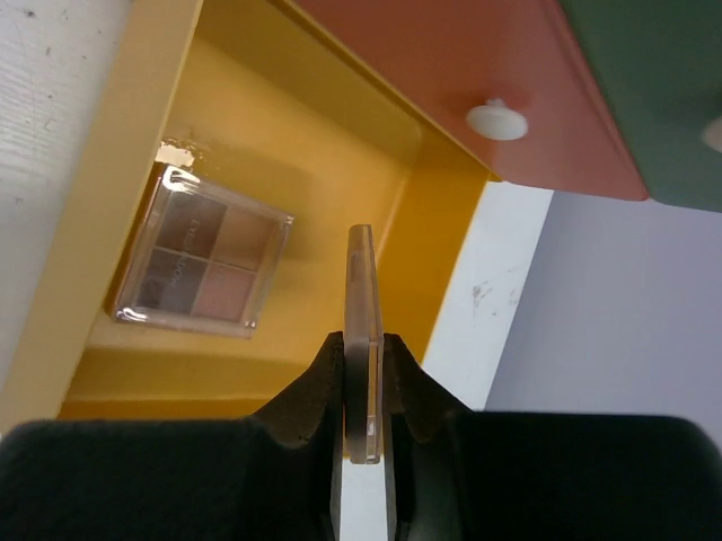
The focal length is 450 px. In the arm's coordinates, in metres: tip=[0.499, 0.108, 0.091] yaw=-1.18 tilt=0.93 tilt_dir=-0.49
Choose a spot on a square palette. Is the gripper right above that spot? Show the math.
Square palette: at (209, 242)
Going straight down, the gripper lands at: (221, 284)
Error right in the picture ≈ -0.004 m
Error up in the picture ≈ 0.021 m
Picture right, in the arm's axes = (cos(yaw), sin(yaw)) = (cos(-1.18), sin(-1.18)) = (0.381, -0.925)
Picture up, in the arm's axes = (-sin(yaw), cos(yaw)) = (0.925, 0.381)
Move = error right · picture right + error up · picture up = -0.004 · (0.381, -0.925) + 0.021 · (0.925, 0.381) = (0.018, 0.012) m
Target = tip + move = (0.499, 0.108) + (0.018, 0.012) = (0.517, 0.120) m
Distance to move = √(0.018² + 0.012²) = 0.022 m
Lined up (within 0.02 m)? 0.022 ≥ 0.02, so no
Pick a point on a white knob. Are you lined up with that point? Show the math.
White knob: at (492, 121)
Going straight down, the gripper lands at: (221, 284)
Error right in the picture ≈ 0.051 m
Error up in the picture ≈ 0.071 m
Picture right, in the arm's axes = (cos(yaw), sin(yaw)) = (cos(-1.18), sin(-1.18)) = (0.381, -0.925)
Picture up, in the arm's axes = (-sin(yaw), cos(yaw)) = (0.925, 0.381)
Move = error right · picture right + error up · picture up = 0.051 · (0.381, -0.925) + 0.071 · (0.925, 0.381) = (0.085, -0.020) m
Target = tip + move = (0.499, 0.108) + (0.085, -0.020) = (0.584, 0.088) m
Distance to move = √(0.085² + (-0.020)²) = 0.087 m
Lined up (within 0.02 m)? 0.087 ≥ 0.02, so no
